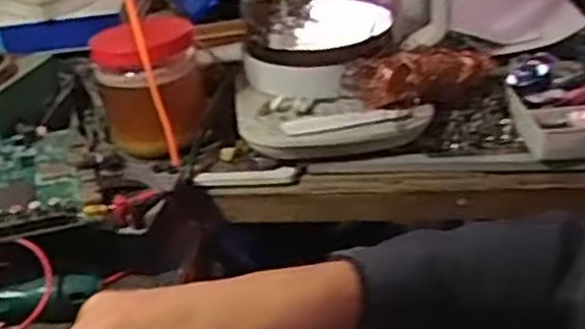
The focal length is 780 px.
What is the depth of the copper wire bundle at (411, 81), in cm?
68.0
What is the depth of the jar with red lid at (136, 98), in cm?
71.1
